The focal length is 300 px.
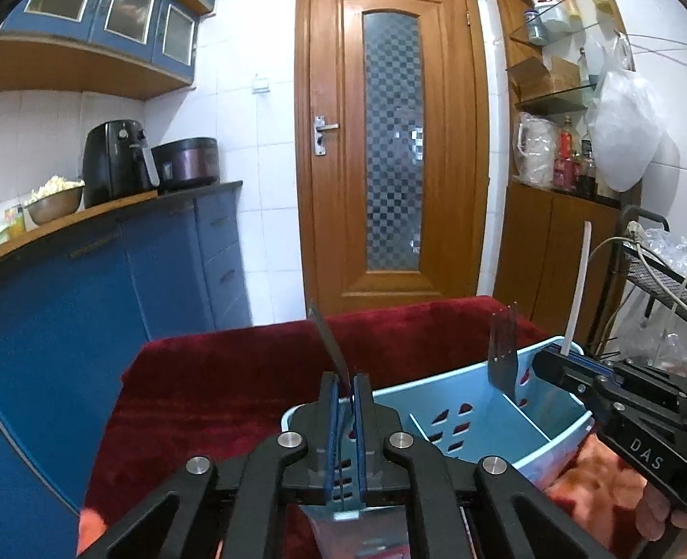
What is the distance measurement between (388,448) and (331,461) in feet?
0.050

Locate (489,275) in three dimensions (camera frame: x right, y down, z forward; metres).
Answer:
(0.729, -0.028, 1.368)

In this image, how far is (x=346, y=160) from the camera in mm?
1227

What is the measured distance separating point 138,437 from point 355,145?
4.126 feet

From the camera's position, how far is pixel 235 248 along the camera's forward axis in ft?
4.202

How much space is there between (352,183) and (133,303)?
987mm

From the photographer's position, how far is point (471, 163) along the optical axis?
3.940ft

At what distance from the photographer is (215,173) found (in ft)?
3.629

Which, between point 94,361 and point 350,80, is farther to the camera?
point 350,80

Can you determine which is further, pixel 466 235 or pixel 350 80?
pixel 466 235

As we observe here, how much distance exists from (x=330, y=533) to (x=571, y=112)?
1.291 metres

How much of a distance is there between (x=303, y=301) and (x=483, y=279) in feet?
2.980

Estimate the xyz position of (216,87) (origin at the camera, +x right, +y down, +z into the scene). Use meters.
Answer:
(-0.586, -0.902, 1.083)

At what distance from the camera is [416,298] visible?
1.429m

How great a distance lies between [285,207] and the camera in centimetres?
130.7

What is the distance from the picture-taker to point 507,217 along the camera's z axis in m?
1.129

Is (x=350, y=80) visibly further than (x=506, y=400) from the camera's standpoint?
Yes

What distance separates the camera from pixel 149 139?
1.145 metres

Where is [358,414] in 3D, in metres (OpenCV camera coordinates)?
(0.005, 0.042, 0.087)

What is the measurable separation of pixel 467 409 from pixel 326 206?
3.991 ft

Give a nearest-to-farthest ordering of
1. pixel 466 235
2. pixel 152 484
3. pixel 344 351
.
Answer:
1. pixel 152 484
2. pixel 344 351
3. pixel 466 235

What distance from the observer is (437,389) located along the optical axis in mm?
145

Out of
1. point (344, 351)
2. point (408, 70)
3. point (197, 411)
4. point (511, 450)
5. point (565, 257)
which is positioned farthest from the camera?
point (408, 70)
